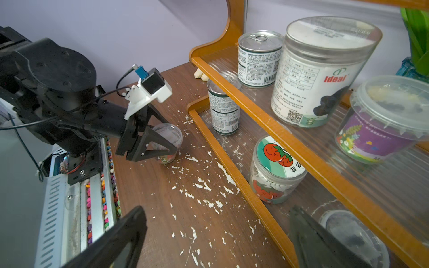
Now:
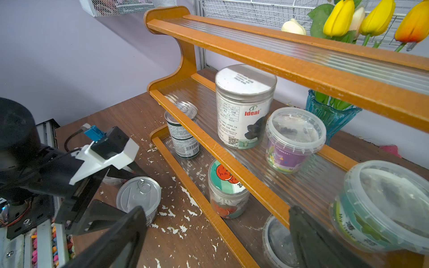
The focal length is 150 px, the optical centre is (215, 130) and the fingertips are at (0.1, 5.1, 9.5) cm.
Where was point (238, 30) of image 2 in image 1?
out of view
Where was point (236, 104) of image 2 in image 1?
[315, 65]
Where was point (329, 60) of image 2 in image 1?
out of view
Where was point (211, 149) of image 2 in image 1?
[265, 124]
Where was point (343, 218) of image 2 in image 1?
out of view
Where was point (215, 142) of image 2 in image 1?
[269, 117]
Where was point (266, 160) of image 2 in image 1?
[334, 144]
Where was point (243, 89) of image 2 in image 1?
[331, 43]
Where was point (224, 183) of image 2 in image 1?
[274, 165]
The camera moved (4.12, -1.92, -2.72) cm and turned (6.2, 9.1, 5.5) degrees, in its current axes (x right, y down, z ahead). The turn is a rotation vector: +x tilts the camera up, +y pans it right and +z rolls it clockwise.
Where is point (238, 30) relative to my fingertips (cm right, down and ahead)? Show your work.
In image 1: out of view, so can't triangulate
Estimated depth ≈ 24.4 cm
Right of the camera ≈ 3.8 cm
Down from the camera ≈ -15.3 cm
Offset = (right, down, depth) − fingertips = (3.8, -15.3, 24.4) − (0.1, 5.1, 9.5) = (3.7, -20.4, 14.9) cm
Between the fingers? no
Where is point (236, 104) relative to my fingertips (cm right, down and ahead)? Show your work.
In image 1: (315, 65)
Lens distortion: small
Corrected for the turn = (315, 65) rotated by (-6.2, -9.1, -5.5) degrees = (276, 81)
Parallax in x = 276 − 236 = 40 px
Pixels from centre = 276 − 215 = 61 px
Depth = (focal length × move right − pixels from centre × move ahead) / parallax = (150 × 4.12 − 61 × (-2.72)) / 40 = (618 − (-165.92)) / 40 = 783.92 / 40 = 19.6 cm
Right of the camera ≈ 2.8 cm
Down from the camera ≈ -3.2 cm
Offset = (right, down, depth) − fingertips = (2.8, -3.2, 19.6) − (0.1, 5.1, 9.5) = (2.7, -8.3, 10.1) cm
Between the fingers? no
